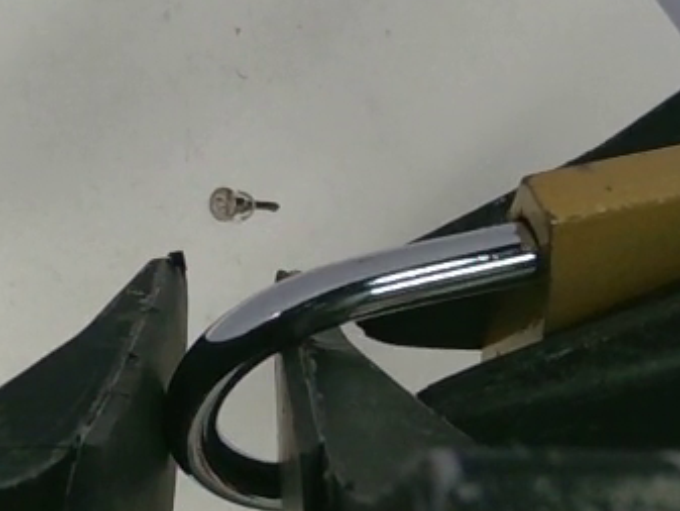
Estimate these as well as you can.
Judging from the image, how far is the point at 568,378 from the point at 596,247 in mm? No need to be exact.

Approximately 16 millimeters.

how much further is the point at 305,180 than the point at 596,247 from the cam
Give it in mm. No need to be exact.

Approximately 437 millimeters.

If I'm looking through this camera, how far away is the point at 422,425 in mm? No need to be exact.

Approximately 84 millimeters.

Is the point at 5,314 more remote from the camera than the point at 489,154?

Nope.

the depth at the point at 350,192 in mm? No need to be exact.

Approximately 557 millimeters.

